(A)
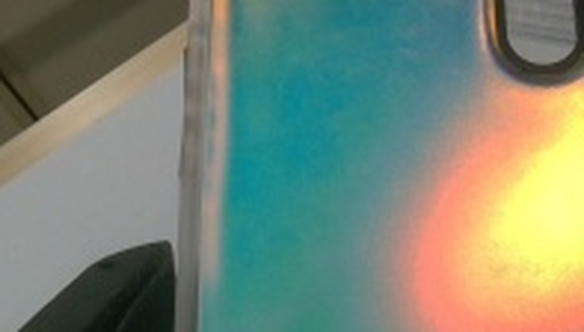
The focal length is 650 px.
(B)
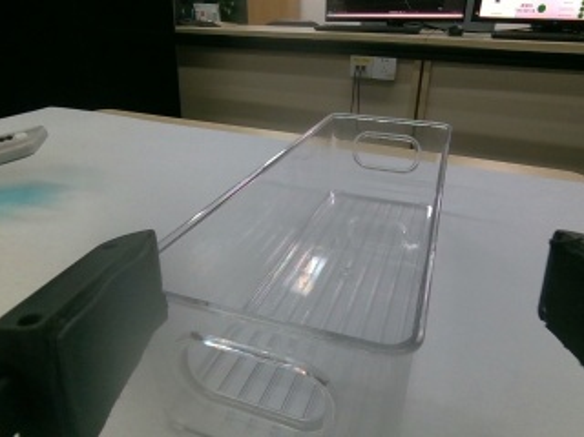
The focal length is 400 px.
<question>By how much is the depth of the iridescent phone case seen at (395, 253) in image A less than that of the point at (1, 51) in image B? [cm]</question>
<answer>80.9 cm</answer>
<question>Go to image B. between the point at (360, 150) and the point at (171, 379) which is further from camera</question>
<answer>The point at (360, 150)</answer>
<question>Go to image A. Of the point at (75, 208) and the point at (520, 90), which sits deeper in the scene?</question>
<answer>The point at (75, 208)</answer>
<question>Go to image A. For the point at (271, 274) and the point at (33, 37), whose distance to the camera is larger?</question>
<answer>The point at (33, 37)</answer>
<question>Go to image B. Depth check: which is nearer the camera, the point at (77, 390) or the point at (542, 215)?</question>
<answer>The point at (77, 390)</answer>
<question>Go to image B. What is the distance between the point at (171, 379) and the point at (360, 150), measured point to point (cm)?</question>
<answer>Approximately 24.6 cm</answer>
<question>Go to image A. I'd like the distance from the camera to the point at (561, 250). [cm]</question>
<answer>Approximately 8.4 cm</answer>
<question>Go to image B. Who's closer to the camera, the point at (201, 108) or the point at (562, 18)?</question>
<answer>The point at (562, 18)</answer>
